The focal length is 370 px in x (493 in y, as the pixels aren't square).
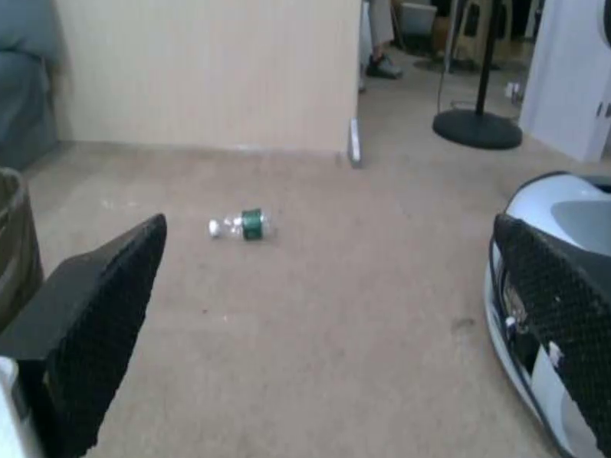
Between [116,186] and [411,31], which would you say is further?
[411,31]

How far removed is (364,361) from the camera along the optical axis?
71.5 centimetres

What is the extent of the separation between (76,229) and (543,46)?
6.578ft

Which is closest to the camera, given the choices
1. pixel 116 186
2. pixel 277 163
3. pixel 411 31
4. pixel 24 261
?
pixel 24 261

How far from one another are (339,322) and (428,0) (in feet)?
12.540

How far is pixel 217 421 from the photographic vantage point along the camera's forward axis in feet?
1.984

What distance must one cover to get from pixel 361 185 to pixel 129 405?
92.7 centimetres

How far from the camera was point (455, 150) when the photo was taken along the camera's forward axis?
1.660 meters

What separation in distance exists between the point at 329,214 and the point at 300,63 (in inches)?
21.43

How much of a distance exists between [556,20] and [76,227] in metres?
2.023

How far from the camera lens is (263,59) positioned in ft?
4.737

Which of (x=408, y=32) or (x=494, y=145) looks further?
(x=408, y=32)

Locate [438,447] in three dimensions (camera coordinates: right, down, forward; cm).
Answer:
(20.8, 25.8, 59.1)

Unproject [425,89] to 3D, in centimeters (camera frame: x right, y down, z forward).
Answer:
(82.1, -71.4, 255.3)

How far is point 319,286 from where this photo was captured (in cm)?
88.3

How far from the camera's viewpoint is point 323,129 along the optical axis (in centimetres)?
155.6

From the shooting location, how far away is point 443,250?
1024 mm

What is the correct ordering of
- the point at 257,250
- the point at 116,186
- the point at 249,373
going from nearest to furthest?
1. the point at 249,373
2. the point at 257,250
3. the point at 116,186

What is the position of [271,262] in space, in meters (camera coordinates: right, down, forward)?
(-0.086, 0.063, 0.951)

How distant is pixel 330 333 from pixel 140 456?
0.380m

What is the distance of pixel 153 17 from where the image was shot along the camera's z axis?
1.383 m

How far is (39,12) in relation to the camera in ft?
4.213

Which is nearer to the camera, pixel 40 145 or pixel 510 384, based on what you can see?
pixel 510 384
